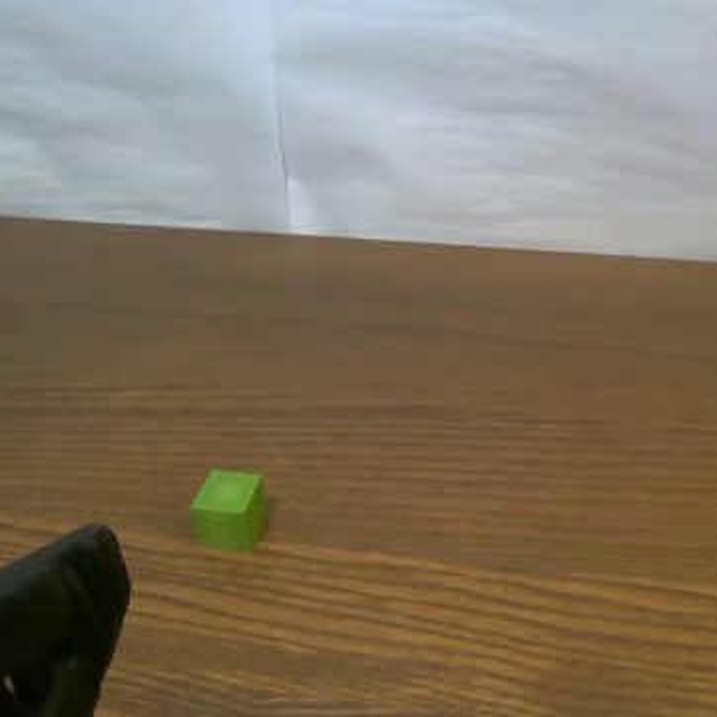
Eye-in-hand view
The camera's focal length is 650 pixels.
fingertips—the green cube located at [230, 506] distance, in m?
I'd put it at 0.234 m.
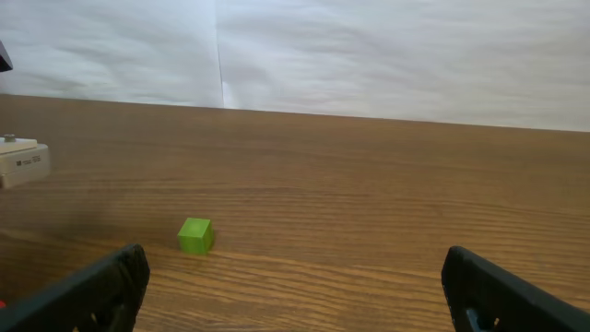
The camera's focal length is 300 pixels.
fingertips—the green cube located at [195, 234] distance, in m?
I'd put it at 0.234 m.
